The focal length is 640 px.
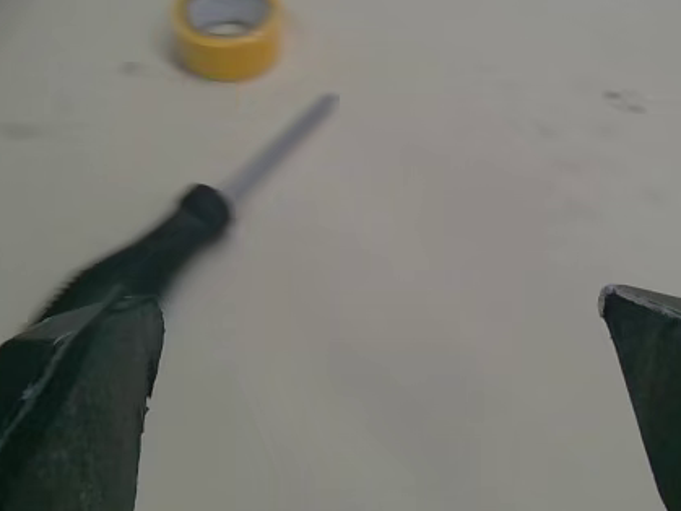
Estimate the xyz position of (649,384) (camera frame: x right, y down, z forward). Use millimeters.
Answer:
(42, 18, 89)

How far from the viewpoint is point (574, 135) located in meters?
0.283

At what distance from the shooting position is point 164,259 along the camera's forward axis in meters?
0.223

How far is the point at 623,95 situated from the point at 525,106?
0.051m

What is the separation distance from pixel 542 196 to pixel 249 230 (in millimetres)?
119

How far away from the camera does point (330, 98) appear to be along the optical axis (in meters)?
0.282

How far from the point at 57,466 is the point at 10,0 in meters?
0.308

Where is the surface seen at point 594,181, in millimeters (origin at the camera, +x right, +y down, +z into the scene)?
(106, -31, 268)

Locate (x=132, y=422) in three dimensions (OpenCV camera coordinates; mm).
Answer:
(-29, 23, 87)

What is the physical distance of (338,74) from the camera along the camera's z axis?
11.46 inches

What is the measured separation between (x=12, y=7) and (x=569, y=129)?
0.874 ft

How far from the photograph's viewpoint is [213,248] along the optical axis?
0.759 feet

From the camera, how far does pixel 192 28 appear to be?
0.943 feet

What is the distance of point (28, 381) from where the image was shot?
0.065m

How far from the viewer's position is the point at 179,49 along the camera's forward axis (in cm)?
28.9

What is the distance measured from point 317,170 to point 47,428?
203 mm

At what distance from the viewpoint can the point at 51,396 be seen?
6.5cm

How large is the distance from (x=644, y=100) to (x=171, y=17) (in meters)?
0.222
